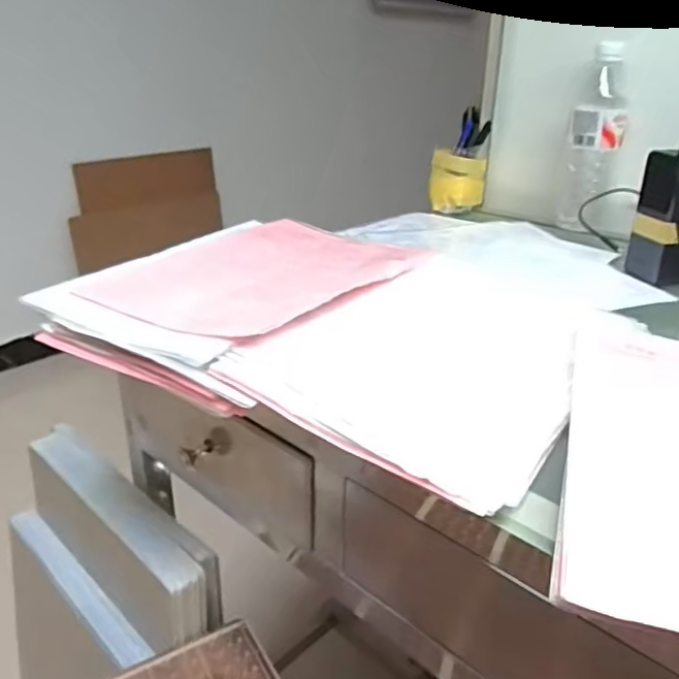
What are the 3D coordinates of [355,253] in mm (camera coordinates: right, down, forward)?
(17, -91, 670)

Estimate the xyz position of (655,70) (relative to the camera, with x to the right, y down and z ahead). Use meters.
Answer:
(0.391, -0.332, 0.783)

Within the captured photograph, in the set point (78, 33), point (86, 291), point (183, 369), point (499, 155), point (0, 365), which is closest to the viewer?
point (183, 369)

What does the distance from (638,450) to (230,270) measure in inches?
15.34

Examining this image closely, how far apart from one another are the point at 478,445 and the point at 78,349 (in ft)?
1.03

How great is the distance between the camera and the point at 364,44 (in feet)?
8.84

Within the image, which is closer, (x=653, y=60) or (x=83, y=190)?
(x=653, y=60)

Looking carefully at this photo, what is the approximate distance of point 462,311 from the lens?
1.795 ft

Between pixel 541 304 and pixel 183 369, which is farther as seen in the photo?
pixel 541 304

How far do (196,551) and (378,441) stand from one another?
30.2 centimetres

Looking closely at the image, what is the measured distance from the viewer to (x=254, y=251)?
67.0 cm

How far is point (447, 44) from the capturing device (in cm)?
257.2

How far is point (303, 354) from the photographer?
1.510ft

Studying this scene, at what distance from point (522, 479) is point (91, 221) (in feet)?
6.62

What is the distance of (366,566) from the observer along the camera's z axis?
0.70m

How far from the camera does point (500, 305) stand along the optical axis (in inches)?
22.16

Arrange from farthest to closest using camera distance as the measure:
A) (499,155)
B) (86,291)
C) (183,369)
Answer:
(499,155), (86,291), (183,369)

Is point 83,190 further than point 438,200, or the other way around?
point 83,190

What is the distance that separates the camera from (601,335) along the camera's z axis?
50.8 centimetres

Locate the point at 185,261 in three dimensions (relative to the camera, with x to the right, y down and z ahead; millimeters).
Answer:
(-154, -78, 634)

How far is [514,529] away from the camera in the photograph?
0.33m

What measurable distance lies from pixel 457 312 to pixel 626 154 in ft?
1.46

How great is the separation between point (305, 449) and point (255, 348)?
0.08 metres
